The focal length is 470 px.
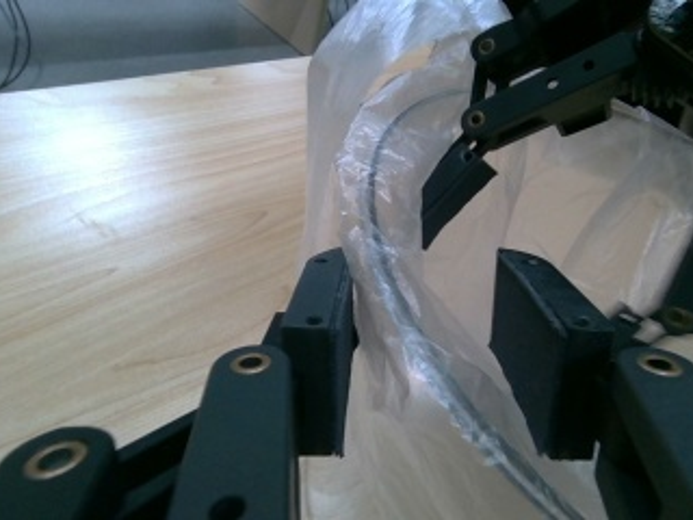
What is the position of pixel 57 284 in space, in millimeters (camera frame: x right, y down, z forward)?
(-147, 13, 252)

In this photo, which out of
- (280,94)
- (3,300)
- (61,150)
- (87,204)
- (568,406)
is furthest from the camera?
(280,94)

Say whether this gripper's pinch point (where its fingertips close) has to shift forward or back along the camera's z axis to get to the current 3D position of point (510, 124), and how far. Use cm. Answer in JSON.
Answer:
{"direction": "forward", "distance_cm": 1.8}

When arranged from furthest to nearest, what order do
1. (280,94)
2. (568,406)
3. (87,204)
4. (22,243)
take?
(280,94), (87,204), (22,243), (568,406)

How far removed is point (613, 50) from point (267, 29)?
2218 millimetres

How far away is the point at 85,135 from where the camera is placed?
1.108 ft

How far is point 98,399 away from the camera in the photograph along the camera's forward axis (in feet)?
0.71

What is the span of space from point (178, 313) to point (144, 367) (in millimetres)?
34

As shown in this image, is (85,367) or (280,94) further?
(280,94)

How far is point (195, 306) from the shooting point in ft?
0.85

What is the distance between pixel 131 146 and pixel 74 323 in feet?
0.49

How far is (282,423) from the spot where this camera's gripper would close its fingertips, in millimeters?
61

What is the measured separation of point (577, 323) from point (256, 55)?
2026mm

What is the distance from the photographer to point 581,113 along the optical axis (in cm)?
13.8

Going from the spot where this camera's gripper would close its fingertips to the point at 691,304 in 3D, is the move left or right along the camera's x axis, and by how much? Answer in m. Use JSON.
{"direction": "right", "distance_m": 0.065}

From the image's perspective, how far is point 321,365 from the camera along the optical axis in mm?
74

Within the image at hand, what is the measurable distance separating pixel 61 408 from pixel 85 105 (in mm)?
242

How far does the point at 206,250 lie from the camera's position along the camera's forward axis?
289 millimetres

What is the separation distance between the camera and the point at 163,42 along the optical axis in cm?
179.5

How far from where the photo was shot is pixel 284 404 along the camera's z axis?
62 mm

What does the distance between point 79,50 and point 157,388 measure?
178.1 cm

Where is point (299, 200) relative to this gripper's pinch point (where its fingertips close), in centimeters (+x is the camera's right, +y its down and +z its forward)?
(-5.1, -5.0, 22.6)

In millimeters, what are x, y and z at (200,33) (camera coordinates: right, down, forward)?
(-574, -900, 1909)

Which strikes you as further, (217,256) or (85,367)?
(217,256)

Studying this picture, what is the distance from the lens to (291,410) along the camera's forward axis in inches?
2.48

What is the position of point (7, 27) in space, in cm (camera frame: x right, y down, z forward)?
(-97.8, -67.7, 143.9)

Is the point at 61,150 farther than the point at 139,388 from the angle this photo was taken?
Yes
